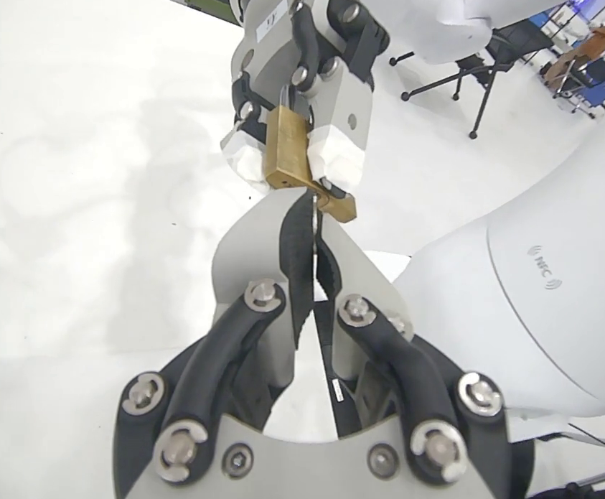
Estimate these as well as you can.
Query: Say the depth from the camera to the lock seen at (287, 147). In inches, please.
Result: I'd say 4.8 in.
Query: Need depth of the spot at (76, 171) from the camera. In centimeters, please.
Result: Depth: 32.4 cm.
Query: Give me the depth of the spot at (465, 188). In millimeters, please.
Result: About 2017 mm.
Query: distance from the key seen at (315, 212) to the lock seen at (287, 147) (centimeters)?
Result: I'd say 2.5 cm.
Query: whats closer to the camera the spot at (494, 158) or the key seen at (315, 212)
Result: Going with the key seen at (315, 212).
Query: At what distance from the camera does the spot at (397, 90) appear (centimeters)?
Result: It's roughly 226.4 cm from the lens.
